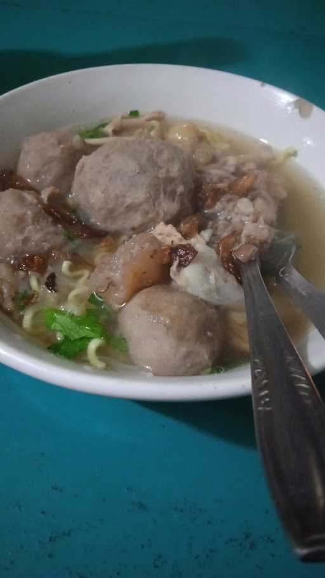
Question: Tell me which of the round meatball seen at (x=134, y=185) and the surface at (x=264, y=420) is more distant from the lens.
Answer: round meatball seen at (x=134, y=185)

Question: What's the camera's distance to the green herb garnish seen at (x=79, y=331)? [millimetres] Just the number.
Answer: 340

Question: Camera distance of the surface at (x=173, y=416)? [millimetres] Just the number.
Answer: 328

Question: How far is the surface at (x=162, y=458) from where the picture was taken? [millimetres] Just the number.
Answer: 316

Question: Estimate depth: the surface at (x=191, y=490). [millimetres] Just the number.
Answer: 309

